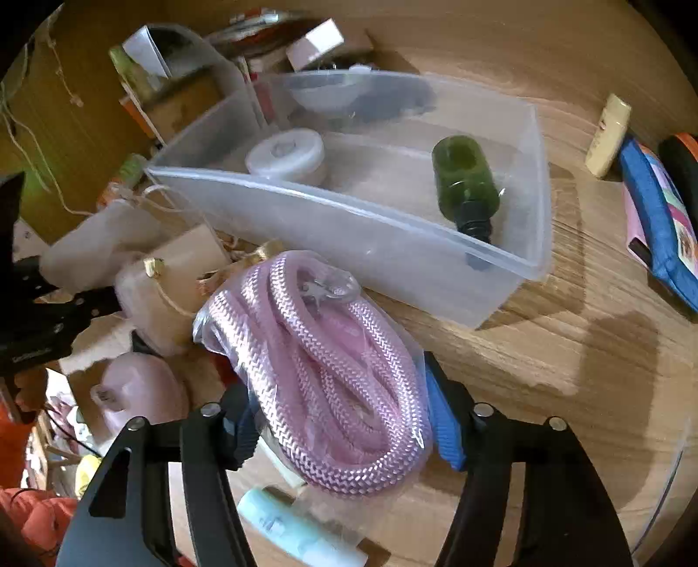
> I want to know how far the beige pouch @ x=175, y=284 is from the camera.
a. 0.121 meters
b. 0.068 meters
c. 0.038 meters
a. 0.121 meters
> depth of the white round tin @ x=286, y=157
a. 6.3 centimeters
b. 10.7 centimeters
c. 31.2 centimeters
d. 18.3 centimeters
d. 18.3 centimeters
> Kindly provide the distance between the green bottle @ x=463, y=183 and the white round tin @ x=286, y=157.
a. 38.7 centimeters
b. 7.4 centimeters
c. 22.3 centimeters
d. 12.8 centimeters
d. 12.8 centimeters
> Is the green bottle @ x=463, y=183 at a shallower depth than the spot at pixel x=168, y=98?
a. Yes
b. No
a. Yes
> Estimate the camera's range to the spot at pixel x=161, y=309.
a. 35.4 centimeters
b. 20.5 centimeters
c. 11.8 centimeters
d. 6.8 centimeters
c. 11.8 centimeters
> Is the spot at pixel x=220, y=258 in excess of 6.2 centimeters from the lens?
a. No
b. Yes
b. Yes
